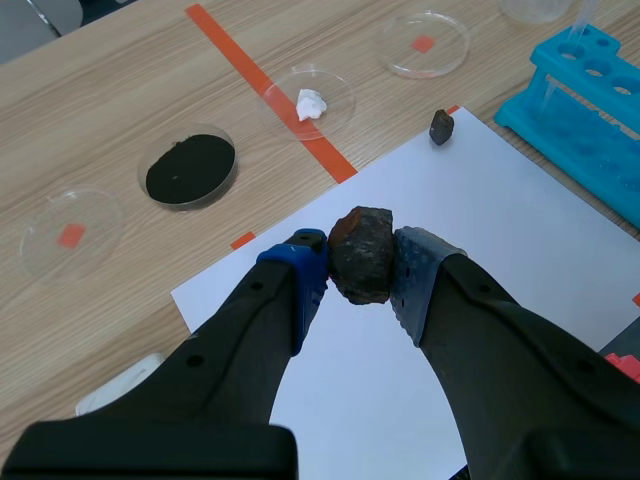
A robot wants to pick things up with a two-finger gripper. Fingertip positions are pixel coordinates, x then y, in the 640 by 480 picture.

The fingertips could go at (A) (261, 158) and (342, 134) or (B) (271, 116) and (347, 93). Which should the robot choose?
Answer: B

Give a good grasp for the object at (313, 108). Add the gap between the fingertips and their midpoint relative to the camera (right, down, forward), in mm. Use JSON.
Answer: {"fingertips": [[288, 110], [337, 106]], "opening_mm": 47, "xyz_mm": [-10, -129, 366]}

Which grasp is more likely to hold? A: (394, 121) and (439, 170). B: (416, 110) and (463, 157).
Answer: B

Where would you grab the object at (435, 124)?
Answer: [[416, 130], [464, 137]]

